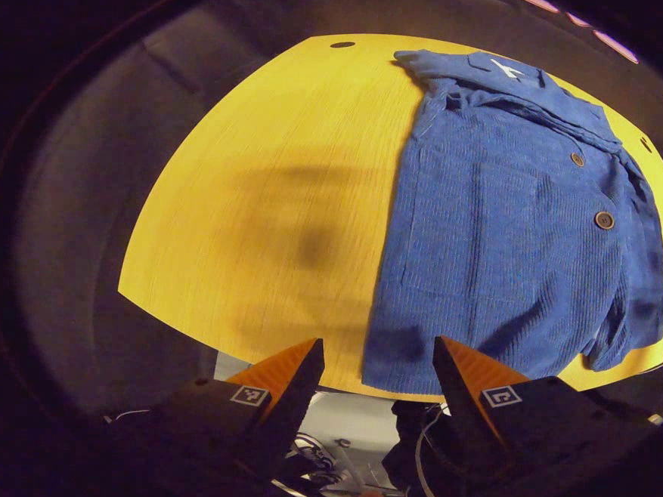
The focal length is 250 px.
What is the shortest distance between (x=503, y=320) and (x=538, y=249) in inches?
3.23

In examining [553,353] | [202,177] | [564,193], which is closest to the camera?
[553,353]

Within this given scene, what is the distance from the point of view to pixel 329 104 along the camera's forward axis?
0.258 meters

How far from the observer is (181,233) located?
0.238m

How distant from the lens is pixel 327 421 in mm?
769

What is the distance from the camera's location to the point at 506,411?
4.7 centimetres

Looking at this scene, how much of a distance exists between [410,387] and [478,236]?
14.8cm

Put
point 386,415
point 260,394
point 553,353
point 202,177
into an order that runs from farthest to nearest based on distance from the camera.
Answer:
point 386,415
point 202,177
point 553,353
point 260,394

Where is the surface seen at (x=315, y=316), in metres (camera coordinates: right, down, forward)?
(-0.014, 0.060, 0.183)

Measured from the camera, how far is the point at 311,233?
8.01 inches

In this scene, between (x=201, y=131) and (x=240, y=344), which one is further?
(x=201, y=131)

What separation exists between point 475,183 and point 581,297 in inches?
6.47

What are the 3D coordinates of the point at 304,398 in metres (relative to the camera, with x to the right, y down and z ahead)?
(-0.018, 0.087, 0.102)

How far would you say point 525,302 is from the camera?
0.471 feet

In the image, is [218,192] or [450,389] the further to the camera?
[218,192]

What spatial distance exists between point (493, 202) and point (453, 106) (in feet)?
0.515

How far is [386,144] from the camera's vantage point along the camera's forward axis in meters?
0.219

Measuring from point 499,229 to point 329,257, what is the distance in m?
0.146

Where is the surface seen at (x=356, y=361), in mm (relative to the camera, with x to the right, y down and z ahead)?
(16, 98, 167)

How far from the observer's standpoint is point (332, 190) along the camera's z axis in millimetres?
213

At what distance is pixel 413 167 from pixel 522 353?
0.678 ft

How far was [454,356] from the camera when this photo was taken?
0.104 meters

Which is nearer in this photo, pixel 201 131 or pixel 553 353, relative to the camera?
pixel 553 353
